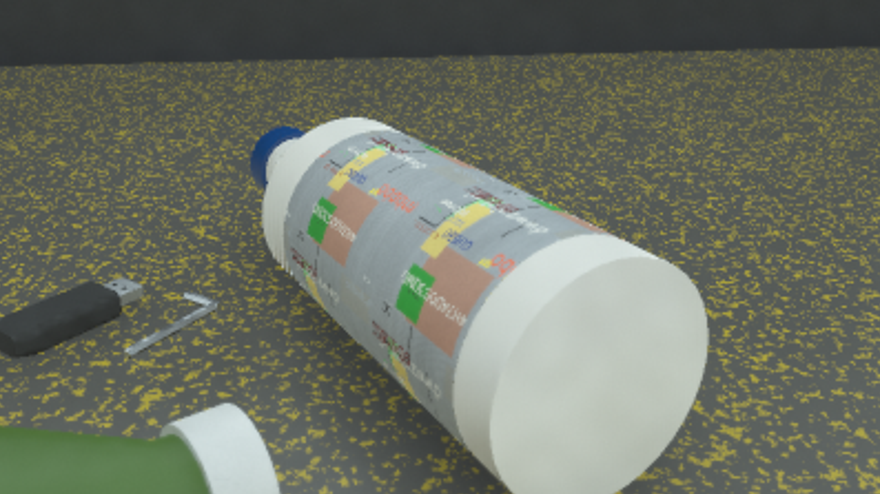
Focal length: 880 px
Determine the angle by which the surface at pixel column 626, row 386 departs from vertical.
0 degrees.
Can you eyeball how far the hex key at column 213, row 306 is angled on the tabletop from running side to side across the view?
60 degrees.
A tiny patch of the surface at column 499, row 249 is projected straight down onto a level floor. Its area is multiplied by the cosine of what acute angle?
27 degrees.
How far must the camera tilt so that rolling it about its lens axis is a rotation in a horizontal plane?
67 degrees.
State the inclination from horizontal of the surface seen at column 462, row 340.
68 degrees.
